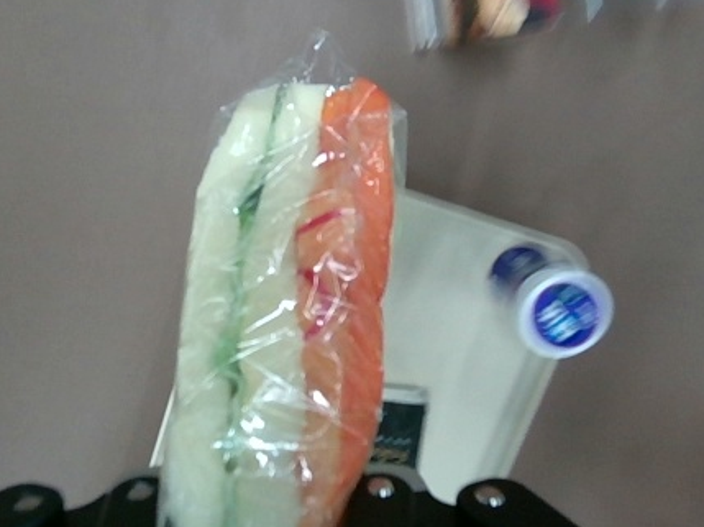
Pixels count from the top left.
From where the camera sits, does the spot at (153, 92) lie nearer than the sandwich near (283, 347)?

No.

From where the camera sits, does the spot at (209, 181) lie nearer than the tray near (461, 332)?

Yes.

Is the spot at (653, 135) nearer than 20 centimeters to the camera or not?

No.

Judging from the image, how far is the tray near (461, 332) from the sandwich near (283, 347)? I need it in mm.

Close to 368 millimeters.

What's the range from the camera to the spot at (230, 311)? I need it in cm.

I'd say 12.9 centimeters.

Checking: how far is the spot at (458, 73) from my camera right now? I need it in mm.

427 millimeters from the camera.

